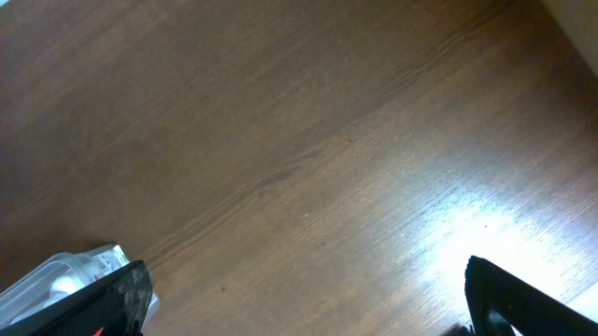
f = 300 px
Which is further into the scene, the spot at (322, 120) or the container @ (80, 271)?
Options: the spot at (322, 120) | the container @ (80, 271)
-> the spot at (322, 120)
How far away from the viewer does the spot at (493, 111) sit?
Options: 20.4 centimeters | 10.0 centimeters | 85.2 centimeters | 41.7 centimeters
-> 41.7 centimeters
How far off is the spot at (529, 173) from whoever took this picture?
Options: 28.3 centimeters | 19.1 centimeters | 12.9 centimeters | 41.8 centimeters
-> 41.8 centimeters
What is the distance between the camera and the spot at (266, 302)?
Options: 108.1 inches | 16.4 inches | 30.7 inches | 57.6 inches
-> 16.4 inches
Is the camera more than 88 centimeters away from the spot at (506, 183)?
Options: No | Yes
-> No
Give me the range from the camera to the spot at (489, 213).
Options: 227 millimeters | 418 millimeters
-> 418 millimeters
